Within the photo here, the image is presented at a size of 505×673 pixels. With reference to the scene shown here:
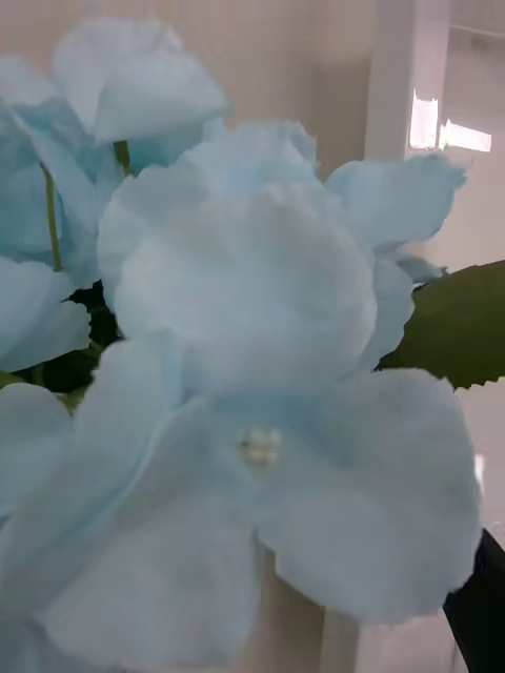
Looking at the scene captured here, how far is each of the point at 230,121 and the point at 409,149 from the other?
63 mm

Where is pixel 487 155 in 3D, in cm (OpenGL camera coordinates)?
(9.7, 7.4, -16.5)

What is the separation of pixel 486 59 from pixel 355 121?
0.056m

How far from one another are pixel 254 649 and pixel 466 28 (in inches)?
10.64

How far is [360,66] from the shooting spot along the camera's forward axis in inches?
6.16

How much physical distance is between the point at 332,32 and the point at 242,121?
0.049 metres

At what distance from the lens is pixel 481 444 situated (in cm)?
18.4

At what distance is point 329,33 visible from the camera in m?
0.153

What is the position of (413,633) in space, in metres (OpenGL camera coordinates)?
(0.078, -0.138, -0.191)

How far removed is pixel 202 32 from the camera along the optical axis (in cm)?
14.4

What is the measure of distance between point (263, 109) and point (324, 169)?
0.103 feet

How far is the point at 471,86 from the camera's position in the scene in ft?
0.523

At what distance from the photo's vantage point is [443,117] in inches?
6.24

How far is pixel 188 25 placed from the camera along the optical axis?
5.61 inches

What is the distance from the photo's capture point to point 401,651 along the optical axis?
0.190 metres

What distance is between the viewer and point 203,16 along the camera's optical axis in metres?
0.143

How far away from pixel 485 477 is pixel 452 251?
105 mm

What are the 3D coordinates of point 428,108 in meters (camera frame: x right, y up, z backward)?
(0.057, 0.073, -0.129)
